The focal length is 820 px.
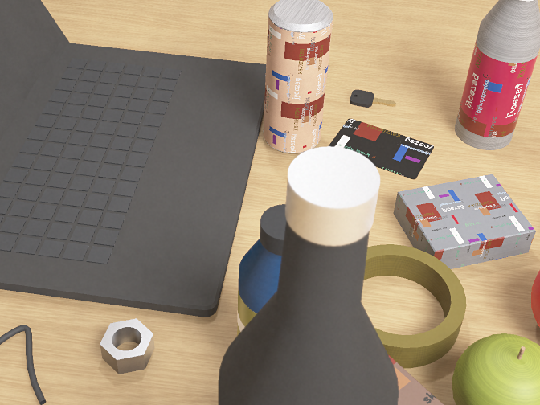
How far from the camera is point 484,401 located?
504 millimetres

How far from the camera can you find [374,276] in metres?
0.64

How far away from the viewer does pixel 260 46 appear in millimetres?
870

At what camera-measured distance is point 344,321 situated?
0.30 metres

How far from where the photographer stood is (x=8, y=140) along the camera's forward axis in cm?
71.9

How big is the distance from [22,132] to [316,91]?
265mm

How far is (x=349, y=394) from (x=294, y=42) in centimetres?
40.2

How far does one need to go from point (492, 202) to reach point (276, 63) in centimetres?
21.1

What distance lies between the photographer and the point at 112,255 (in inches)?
24.68

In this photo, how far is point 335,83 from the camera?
0.82 metres

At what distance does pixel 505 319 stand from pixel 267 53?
0.940ft

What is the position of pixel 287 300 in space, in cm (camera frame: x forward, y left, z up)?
(29.5, -0.6, -3.5)

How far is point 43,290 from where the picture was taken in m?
0.60

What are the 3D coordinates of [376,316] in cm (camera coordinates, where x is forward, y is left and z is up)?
(61.0, -7.9, -8.5)

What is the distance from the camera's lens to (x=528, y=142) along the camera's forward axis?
0.77 metres

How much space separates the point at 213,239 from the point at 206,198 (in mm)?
48

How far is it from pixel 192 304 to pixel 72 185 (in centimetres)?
16.4

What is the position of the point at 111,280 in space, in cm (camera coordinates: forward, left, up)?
(60.9, 11.8, -5.8)
